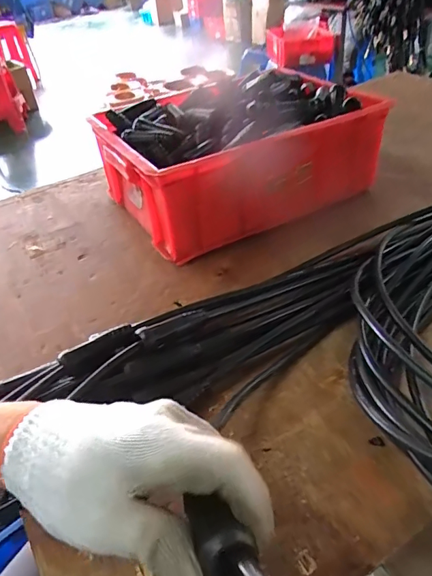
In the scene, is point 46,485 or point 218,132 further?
point 218,132

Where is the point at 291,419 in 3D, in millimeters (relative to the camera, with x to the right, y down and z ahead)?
(71, 125, 428)

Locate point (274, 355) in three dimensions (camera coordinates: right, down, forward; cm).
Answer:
(6.3, 7.2, 48.6)

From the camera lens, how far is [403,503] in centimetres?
36.2

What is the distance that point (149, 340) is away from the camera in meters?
0.444

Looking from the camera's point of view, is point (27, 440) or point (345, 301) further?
point (345, 301)

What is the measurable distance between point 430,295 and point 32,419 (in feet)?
1.501

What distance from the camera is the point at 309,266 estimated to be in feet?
1.906

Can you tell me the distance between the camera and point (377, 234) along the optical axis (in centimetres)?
62.4

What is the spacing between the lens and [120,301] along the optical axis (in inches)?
22.89

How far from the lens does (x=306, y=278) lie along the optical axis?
560 mm

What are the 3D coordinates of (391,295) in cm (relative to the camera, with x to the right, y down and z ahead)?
(20.6, 0.8, 53.0)

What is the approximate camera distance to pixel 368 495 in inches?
14.57

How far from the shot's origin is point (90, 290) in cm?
60.9

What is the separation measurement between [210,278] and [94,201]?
1.099ft

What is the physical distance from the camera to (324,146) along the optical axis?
2.108ft

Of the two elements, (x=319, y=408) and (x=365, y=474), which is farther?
(x=319, y=408)

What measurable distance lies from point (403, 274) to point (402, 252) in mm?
41

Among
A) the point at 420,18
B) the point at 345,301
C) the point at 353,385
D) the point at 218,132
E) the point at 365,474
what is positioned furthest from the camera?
the point at 420,18

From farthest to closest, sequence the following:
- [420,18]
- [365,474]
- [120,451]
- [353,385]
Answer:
[420,18]
[353,385]
[365,474]
[120,451]

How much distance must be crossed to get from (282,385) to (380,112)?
1.454 feet

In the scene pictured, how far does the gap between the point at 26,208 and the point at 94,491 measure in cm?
71.7

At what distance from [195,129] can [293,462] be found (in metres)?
0.511
